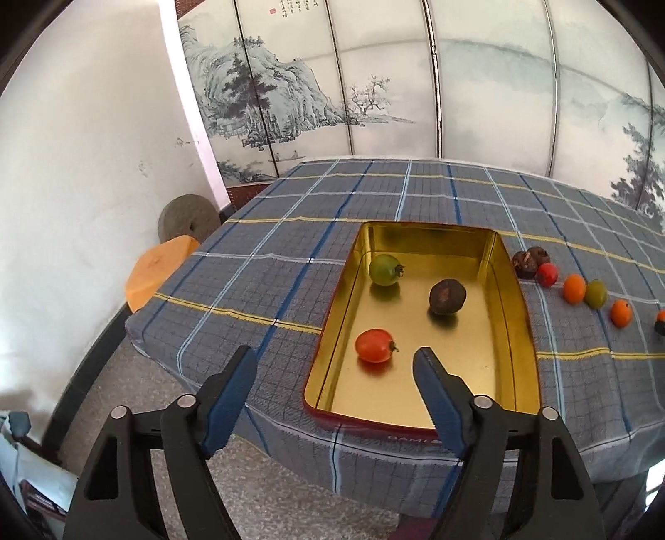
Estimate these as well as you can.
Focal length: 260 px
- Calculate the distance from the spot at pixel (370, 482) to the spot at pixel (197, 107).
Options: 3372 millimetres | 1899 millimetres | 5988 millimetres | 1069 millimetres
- 1899 millimetres
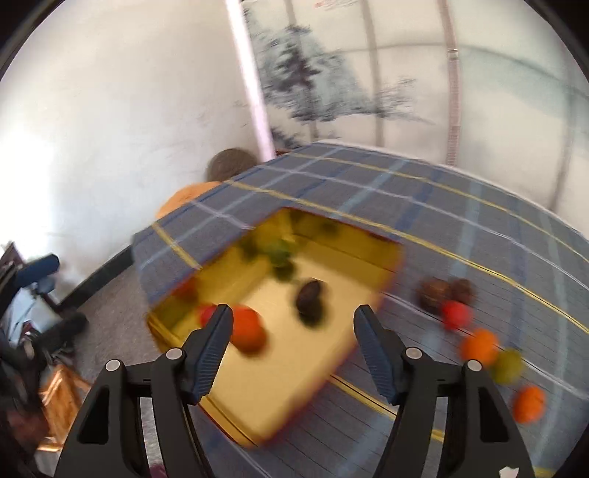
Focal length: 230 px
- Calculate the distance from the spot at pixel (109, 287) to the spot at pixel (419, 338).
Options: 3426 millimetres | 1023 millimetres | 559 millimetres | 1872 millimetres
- 1872 millimetres
